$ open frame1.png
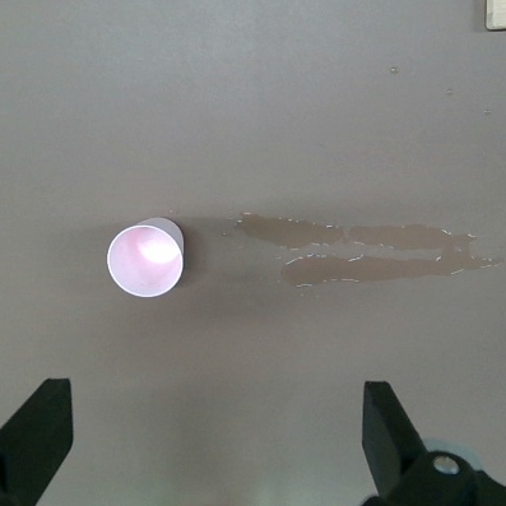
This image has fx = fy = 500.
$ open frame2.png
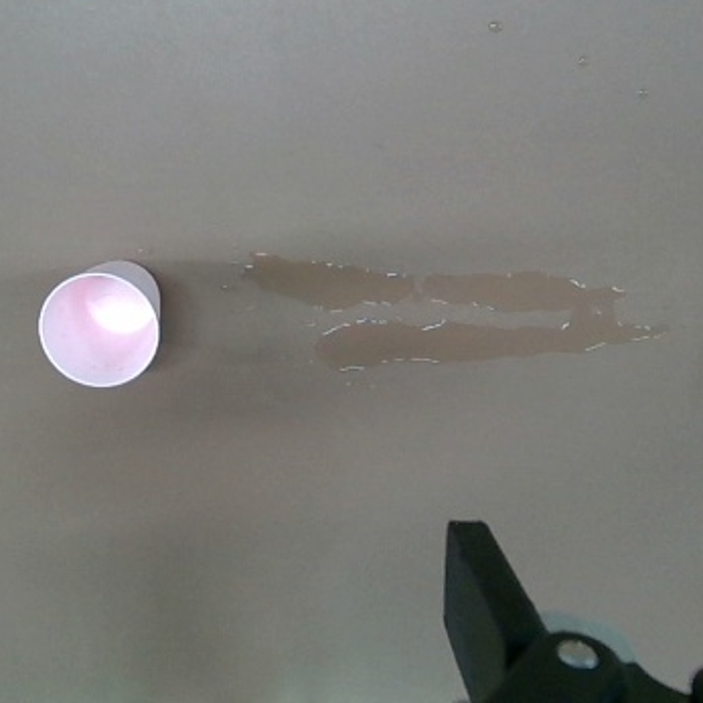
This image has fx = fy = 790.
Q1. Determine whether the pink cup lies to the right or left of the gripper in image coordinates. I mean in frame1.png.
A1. Left.

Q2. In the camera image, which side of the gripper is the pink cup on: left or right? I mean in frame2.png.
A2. Left.

